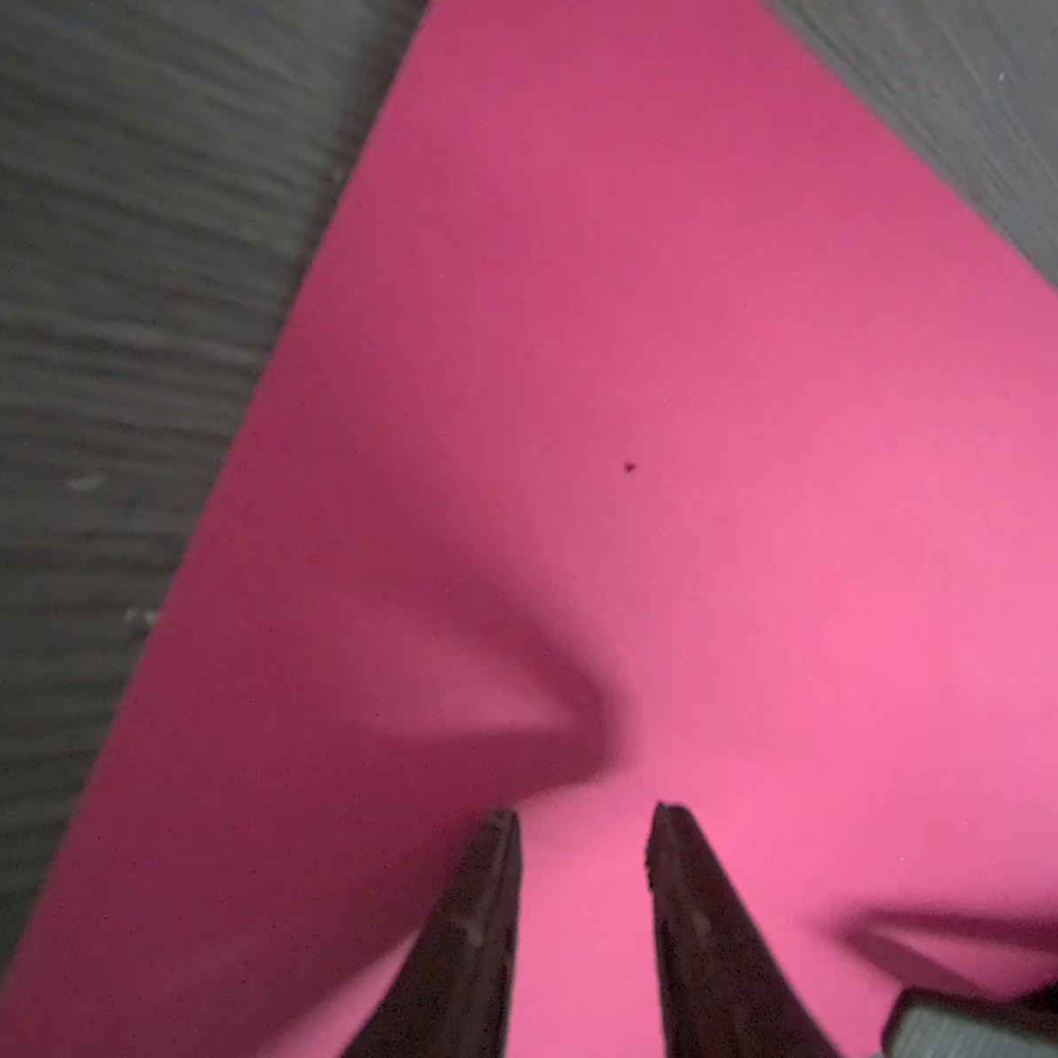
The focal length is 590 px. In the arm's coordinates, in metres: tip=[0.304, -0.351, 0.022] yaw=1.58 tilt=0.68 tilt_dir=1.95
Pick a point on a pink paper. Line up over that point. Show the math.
Pink paper: at (573, 589)
Going straight down, the gripper lands at: (561, 833)
Gap right in the picture ≈ 0.003 m
Gap up in the picture ≈ 0.039 m
Picture right, in the arm's axes = (cos(yaw), sin(yaw)) = (cos(1.58), sin(1.58)) = (-0.009, 1.000)
Picture up, in the arm's axes = (-sin(yaw), cos(yaw)) = (-1.000, -0.009)
Move = gap right · picture right + gap up · picture up = 0.003 · (-0.009, 1.000) + 0.039 · (-1.000, -0.009) = (-0.039, 0.003) m
Goal = tip + move = (0.304, -0.351) + (-0.039, 0.003) = (0.265, -0.348) m
Length of the move = √((-0.039)² + 0.003²) = 0.039 m
Lined up before moving (within 0.02 m)? 0.039 ≥ 0.02, so no
